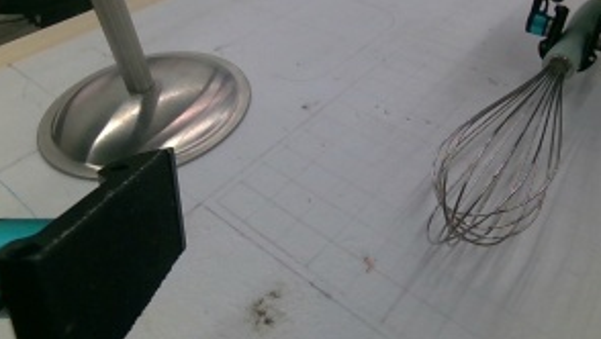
I'd like the distance from the camera to the spot at pixel (254, 148). [cm] Just the number.
29.9

Estimate the camera's range to the spot at pixel (236, 1). [cm] Just the number.
46.2

Guess how far the spot at pixel (546, 172) is from the lens. [cm] Just the number.
26.0

The spot at pixel (123, 25) and the spot at pixel (557, 211): which is further from the camera?
spot at pixel (123, 25)

From the spot at pixel (236, 1), how far is the spot at pixel (254, 148) in cm? Just the number.
23.2

